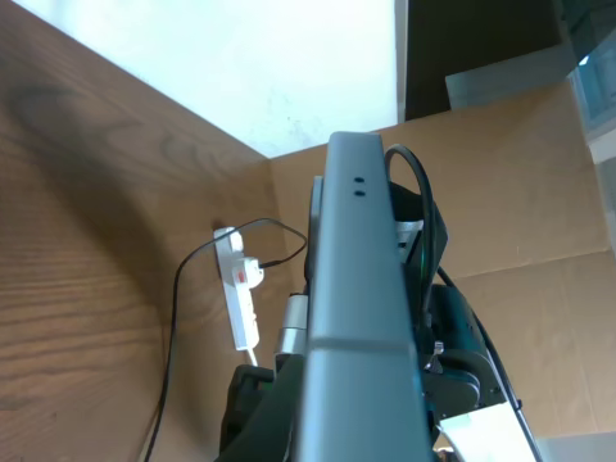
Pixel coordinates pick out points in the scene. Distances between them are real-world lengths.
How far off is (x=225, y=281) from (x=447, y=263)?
0.550 metres

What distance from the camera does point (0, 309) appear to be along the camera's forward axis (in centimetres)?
32.0

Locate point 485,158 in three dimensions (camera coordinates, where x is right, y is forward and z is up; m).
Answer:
(0.420, 0.963, 0.171)

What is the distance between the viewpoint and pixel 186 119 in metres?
0.703

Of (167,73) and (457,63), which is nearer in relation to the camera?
(167,73)

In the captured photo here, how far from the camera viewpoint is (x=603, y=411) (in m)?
0.903

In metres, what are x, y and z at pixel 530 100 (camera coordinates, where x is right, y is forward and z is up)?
(0.518, 0.940, 0.303)

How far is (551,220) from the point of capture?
93.0 cm

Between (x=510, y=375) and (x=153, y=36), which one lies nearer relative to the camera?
(x=153, y=36)

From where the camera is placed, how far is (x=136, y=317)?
47.1 centimetres

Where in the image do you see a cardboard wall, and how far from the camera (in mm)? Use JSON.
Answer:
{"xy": [529, 207], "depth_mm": 941}

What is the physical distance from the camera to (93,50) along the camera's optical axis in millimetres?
495

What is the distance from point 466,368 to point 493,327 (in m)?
0.797

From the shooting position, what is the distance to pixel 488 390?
25.5 cm

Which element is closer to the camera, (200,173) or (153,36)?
(153,36)

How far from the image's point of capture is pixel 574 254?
36.22 inches

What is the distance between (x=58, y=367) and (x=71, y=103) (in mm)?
264

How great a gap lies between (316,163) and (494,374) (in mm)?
917
